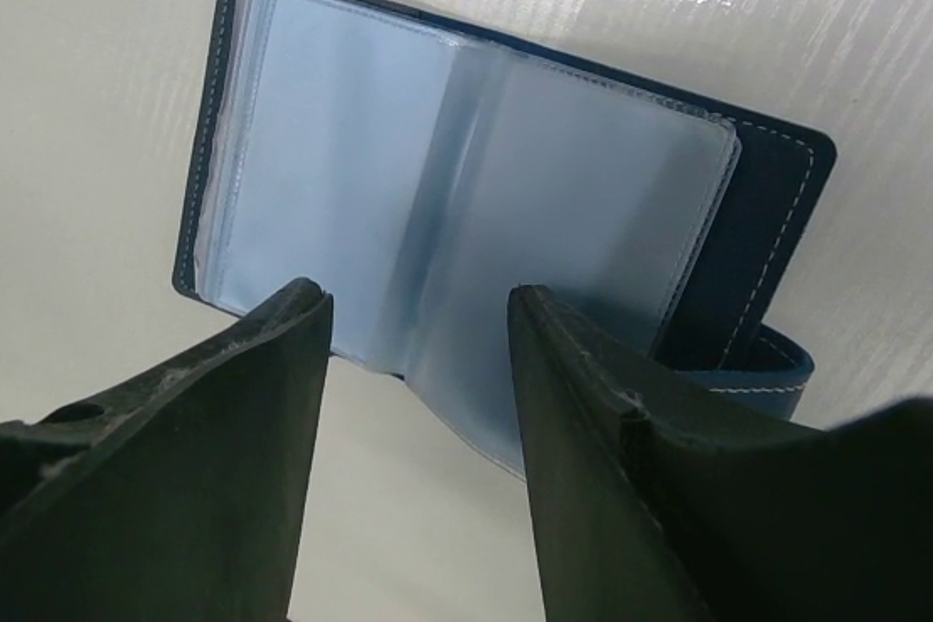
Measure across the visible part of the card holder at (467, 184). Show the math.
True span ≈ 16.3 cm
Edge pixels: (192, 155), (776, 336)
Apparent span = √((776 − 192)² + (336 − 155)²) = 611 px
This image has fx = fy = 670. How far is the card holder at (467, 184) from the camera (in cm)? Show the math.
Distance from the camera = focal length × true span / apparent span = 670 × 16.3 / 611 = 17.9 cm
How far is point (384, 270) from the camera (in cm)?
17.9
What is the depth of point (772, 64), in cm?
16.0
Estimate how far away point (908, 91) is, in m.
0.155
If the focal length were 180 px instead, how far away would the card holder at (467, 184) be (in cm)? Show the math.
Distance from the camera = focal length × true span / apparent span = 180 × 16.3 / 611 = 4.8 cm
